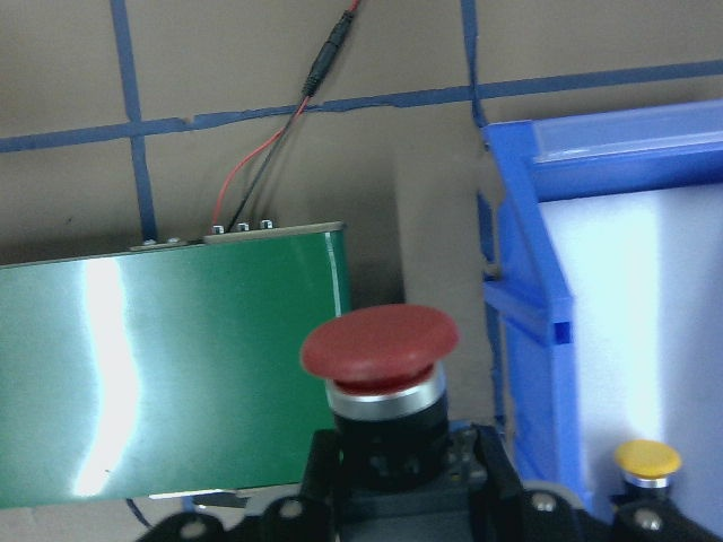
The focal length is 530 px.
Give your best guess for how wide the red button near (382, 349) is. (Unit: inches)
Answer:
1.6in
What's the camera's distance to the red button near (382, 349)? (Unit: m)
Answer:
0.129m
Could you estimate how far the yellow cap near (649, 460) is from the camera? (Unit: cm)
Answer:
34.2cm
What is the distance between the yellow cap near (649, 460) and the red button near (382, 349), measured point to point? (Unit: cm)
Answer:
29.9cm
